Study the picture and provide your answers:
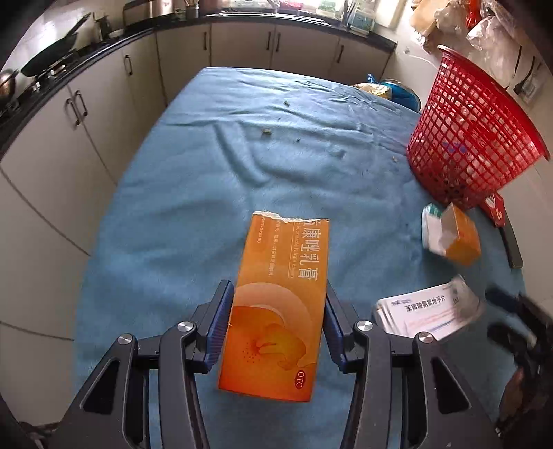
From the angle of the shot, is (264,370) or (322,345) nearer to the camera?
(264,370)

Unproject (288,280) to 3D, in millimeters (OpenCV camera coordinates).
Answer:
(7, 25, 103)

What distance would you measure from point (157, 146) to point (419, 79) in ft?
3.752

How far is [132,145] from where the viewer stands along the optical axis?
0.928 m

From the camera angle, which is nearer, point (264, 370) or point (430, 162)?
point (264, 370)

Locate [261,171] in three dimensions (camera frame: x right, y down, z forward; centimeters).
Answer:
(-1.3, -5.7, 20.0)

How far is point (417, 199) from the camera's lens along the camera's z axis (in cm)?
22.1

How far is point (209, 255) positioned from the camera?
0.153 m

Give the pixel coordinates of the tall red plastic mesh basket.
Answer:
[474,138]

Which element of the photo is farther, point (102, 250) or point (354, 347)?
point (102, 250)

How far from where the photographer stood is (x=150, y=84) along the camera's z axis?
35.30 inches

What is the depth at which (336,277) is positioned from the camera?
0.522 feet

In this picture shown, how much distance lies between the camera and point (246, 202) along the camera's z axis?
7.09 inches

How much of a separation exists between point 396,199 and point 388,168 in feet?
0.170

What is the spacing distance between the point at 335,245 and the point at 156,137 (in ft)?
0.756

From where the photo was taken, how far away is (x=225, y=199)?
17.8 centimetres

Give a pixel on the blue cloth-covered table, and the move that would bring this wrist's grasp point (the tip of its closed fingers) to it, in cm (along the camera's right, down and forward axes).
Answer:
[207,193], offset (-5.9, -6.7, 4.8)

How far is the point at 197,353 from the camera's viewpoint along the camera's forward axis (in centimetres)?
6.6

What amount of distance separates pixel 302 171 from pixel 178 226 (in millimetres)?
129
